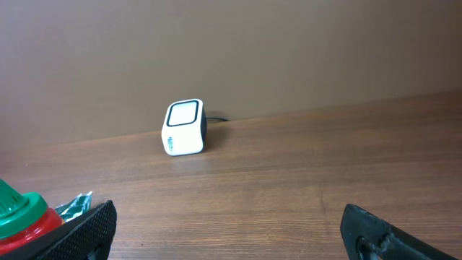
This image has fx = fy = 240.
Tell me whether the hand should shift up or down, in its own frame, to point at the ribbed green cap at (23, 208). Down.
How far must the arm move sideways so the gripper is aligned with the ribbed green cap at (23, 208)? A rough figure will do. Left: 9 inches.
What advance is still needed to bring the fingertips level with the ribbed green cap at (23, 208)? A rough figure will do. About 5 inches.
